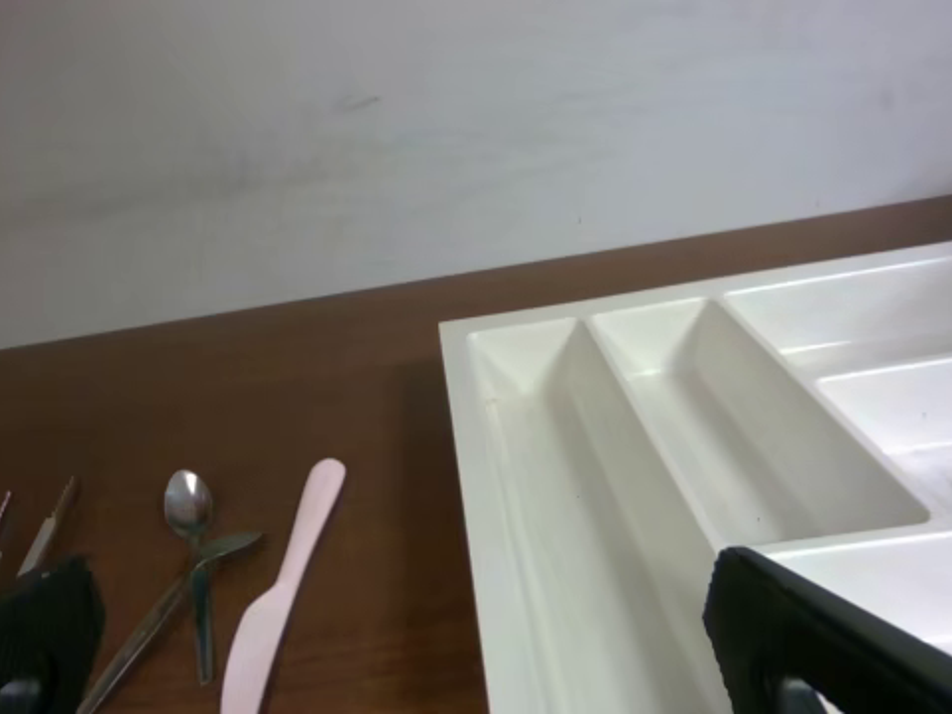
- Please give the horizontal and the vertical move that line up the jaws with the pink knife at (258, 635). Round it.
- 7 cm to the left, 18 cm down
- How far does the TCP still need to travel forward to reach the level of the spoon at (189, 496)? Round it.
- 23 cm
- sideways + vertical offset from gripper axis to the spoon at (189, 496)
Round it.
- 13 cm to the left, 16 cm down
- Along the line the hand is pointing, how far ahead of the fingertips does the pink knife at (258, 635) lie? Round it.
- 14 cm
